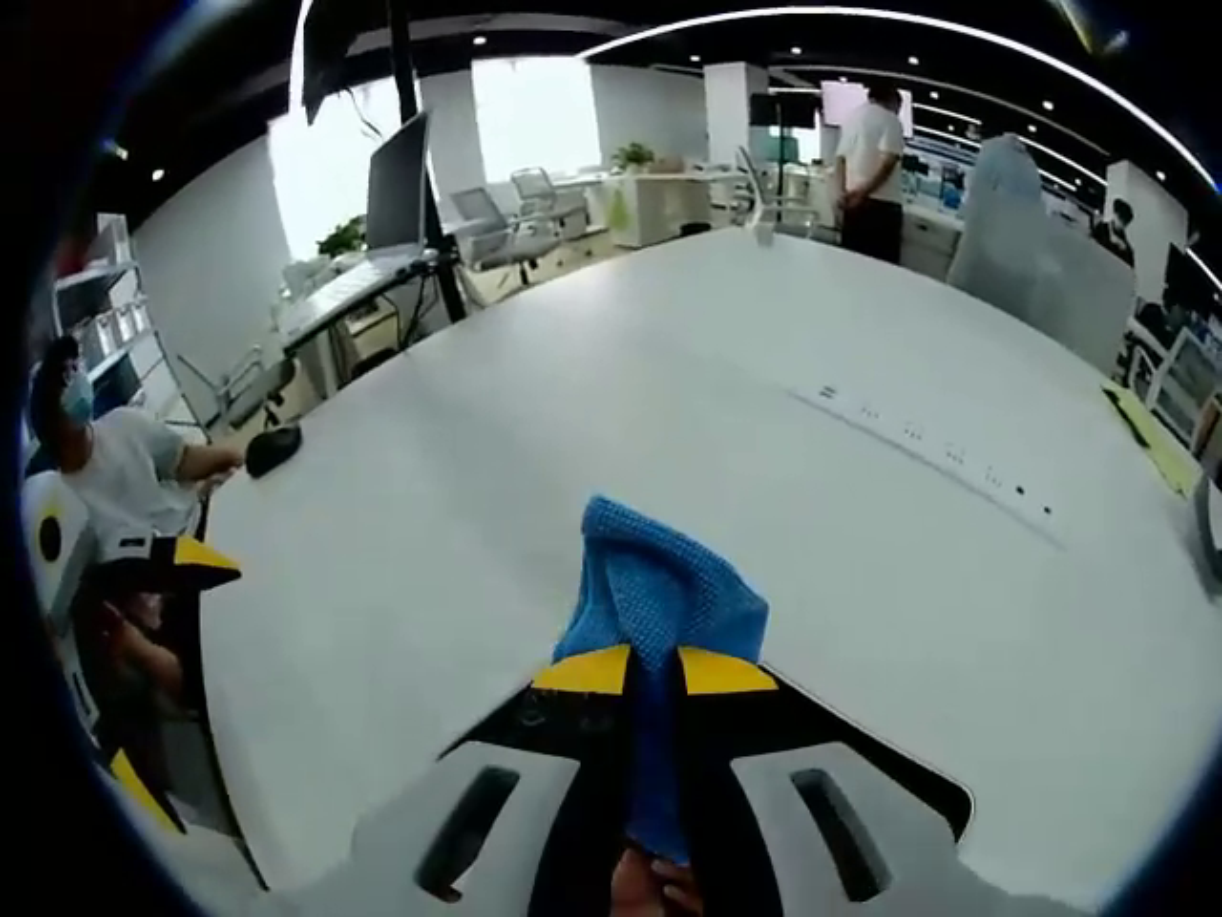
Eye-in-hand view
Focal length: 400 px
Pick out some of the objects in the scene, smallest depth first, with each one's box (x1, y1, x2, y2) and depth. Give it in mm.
1. black computer monitor: [367, 111, 428, 248]; 467 mm
2. green potted plant: [317, 216, 367, 258]; 1707 mm
3. gray office chair: [451, 187, 559, 287]; 2196 mm
4. green potted plant: [611, 141, 657, 172]; 2998 mm
5. gray office chair: [510, 168, 584, 229]; 3012 mm
6. white desk: [556, 170, 747, 248]; 3041 mm

